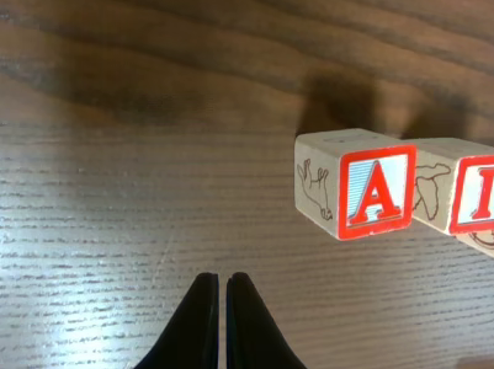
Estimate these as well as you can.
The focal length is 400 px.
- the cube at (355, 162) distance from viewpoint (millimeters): 124
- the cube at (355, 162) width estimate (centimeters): 4.0
